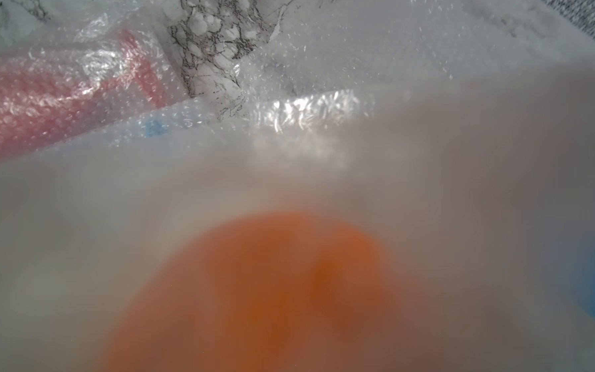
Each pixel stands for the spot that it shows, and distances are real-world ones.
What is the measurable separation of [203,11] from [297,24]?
0.097m

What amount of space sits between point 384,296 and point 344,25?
246 mm

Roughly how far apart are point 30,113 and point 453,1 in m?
0.382

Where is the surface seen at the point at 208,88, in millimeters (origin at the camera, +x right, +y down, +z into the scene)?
(-88, -90, 211)

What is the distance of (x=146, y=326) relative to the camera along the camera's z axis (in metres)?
0.186

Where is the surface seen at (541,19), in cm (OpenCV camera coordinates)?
(22.7, -14.5, 22.3)

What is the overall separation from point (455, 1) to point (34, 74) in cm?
37.2

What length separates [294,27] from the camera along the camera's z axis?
22.3 centimetres

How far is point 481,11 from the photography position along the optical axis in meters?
0.227

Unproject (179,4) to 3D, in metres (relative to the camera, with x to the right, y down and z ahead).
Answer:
(-0.122, -0.174, 0.217)

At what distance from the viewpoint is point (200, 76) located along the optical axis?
0.211 metres

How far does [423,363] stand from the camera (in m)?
0.064

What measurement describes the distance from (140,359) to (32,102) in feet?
0.701

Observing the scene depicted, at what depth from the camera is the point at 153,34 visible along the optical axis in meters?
0.181

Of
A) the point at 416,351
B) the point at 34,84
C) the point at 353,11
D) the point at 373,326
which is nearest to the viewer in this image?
the point at 416,351

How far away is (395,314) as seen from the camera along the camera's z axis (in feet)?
0.672

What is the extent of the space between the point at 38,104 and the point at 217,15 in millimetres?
168

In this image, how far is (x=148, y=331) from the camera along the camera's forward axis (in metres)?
0.184

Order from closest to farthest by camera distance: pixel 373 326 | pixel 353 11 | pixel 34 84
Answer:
1. pixel 373 326
2. pixel 34 84
3. pixel 353 11

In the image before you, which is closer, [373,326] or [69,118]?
[373,326]

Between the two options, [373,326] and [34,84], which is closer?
[373,326]

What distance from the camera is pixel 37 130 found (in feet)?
0.531

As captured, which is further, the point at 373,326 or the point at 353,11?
the point at 353,11
